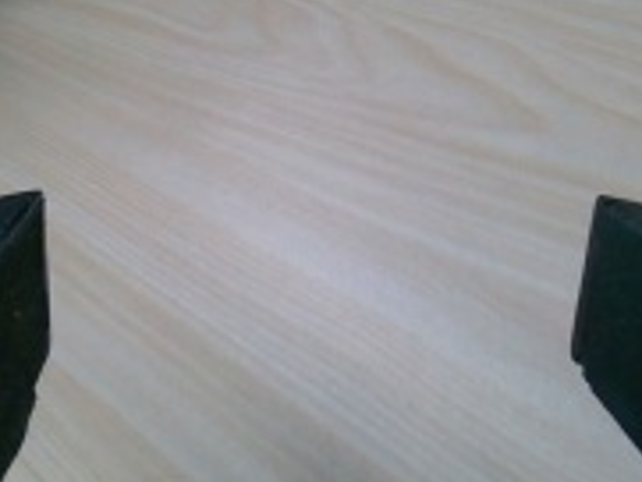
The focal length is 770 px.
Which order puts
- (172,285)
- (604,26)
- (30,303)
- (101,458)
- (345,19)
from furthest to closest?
(345,19), (604,26), (172,285), (101,458), (30,303)

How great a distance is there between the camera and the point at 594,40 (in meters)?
0.238

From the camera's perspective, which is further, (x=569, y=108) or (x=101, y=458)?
(x=569, y=108)

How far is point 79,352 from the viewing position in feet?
0.674

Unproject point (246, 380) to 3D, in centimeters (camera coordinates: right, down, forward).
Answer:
(-1.9, 3.4, 19.1)

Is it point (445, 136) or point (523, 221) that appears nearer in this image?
point (523, 221)

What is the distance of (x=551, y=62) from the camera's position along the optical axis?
236mm

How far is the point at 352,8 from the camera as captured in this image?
272 millimetres

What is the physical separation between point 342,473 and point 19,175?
0.153 m

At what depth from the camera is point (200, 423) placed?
0.612 feet

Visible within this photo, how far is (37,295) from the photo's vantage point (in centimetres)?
9.1

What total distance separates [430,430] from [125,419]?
73mm

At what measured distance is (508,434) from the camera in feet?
0.564

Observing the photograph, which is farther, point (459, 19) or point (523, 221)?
point (459, 19)

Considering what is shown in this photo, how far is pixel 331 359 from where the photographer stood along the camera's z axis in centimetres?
19.0

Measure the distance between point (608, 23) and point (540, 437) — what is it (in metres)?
0.136

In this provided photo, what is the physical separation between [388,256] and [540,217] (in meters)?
0.040

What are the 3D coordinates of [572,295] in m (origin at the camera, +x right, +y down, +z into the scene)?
(0.058, 0.012, 0.189)

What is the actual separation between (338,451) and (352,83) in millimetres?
121

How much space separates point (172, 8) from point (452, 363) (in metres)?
0.187

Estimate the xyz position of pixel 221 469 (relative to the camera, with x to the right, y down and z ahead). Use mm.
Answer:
(-23, 52, 179)

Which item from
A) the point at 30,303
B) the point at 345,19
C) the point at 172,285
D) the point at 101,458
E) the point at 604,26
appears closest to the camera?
the point at 30,303

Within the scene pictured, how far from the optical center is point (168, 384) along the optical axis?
0.639 ft
